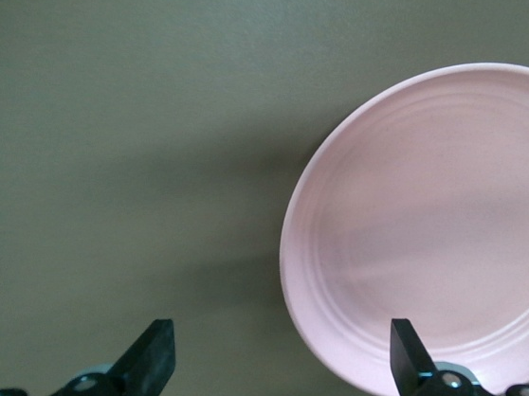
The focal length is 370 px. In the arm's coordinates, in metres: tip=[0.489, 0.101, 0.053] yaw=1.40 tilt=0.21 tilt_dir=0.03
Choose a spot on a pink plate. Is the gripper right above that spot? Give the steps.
Pink plate: at (447, 210)
Going straight down, the gripper lands at: (284, 286)
Offset right in the image ≈ 0.097 m
Offset up in the image ≈ 0.031 m
Image right, in the arm's axes = (cos(yaw), sin(yaw)) = (cos(1.40), sin(1.40)) = (0.170, 0.985)
Image up, in the arm's axes = (-sin(yaw), cos(yaw)) = (-0.985, 0.170)
Move = offset right × image right + offset up × image up = 0.097 × (0.170, 0.985) + 0.031 × (-0.985, 0.170) = (-0.014, 0.101) m
New position = tip + move = (0.489, 0.101) + (-0.014, 0.101) = (0.475, 0.202) m
Length of the move = √((-0.014)² + 0.101²) = 0.102 m
Lined up (within 0.02 m)? 0.102 ≥ 0.02, so no
